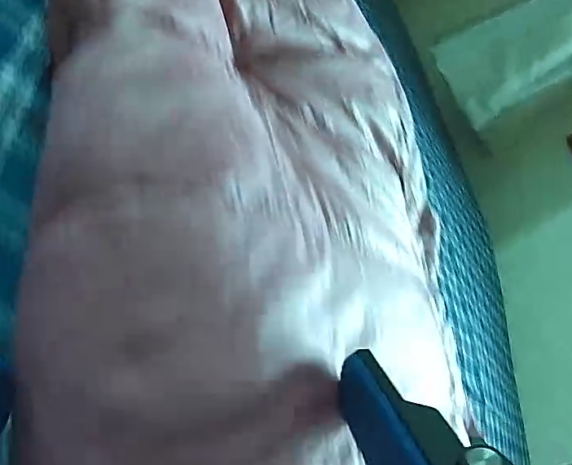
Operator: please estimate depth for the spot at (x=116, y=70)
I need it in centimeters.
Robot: 13.3 cm
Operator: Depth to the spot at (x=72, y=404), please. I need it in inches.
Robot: 3.8 in
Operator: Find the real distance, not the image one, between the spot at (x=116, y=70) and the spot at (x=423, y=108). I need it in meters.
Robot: 1.007 m
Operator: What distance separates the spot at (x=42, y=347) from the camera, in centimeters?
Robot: 10.2 cm
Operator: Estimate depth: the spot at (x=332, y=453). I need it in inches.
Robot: 4.3 in
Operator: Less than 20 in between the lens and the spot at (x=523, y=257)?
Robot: no
